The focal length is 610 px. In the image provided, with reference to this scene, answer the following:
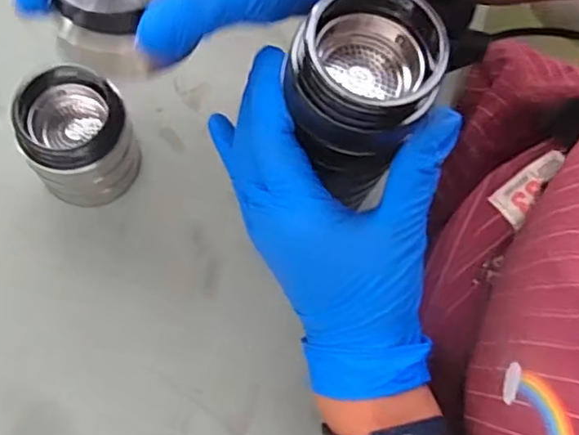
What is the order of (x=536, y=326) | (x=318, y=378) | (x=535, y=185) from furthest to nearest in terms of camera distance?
(x=535, y=185)
(x=318, y=378)
(x=536, y=326)

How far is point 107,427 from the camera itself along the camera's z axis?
0.335m

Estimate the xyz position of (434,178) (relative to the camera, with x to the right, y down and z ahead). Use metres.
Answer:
(0.062, -0.017, 0.274)

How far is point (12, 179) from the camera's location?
37.5cm

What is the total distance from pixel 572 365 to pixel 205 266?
0.690 feet

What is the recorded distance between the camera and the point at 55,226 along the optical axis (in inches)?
14.65

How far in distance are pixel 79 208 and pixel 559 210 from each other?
0.268 m

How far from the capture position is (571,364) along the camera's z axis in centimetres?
22.9

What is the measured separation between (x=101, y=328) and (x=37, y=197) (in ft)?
0.313

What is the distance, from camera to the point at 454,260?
405mm

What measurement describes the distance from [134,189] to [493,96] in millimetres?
257

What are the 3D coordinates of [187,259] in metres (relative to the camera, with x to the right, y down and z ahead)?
(-0.065, 0.026, 0.372)

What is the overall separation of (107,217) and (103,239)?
1.5 cm

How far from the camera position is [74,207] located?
14.77 inches

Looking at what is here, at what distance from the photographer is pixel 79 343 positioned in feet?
1.149

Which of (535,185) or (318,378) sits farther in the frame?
(535,185)

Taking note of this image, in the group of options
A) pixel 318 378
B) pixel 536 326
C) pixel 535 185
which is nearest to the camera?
pixel 536 326

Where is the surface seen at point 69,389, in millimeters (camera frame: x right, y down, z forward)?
(-129, 100, 340)

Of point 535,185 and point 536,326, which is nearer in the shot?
point 536,326

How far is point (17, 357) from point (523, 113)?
14.35 inches

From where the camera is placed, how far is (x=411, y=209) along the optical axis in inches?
10.85

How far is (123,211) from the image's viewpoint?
376mm
